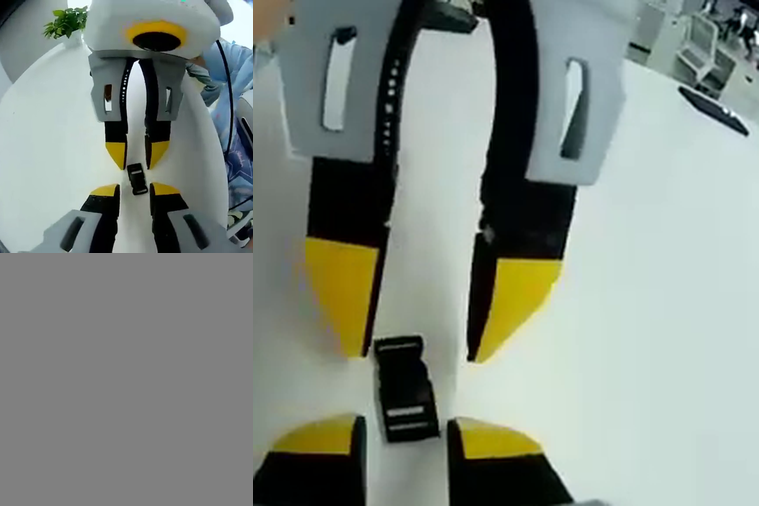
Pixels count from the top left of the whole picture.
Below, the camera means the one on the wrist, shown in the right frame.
Input: Guess how far the spot at pixel (422, 294) is from the lens. Use millimeters. No need to be exact.
Output: Roughly 157 mm.
Input: The buckle at (402, 388) — depth? Use millimeters. No need to be exact.
Output: It's 121 mm away.
Input: When you look at this photo, can you tell me which of the two, the spot at pixel (679, 323) or the spot at pixel (527, 401), is positioned farther away from the camera that took it?
Output: That would be the spot at pixel (679, 323).
Input: What's the distance to the spot at pixel (673, 63) from the camera position? Use millimeters. No need to be exact.
Output: About 2600 mm from the camera.
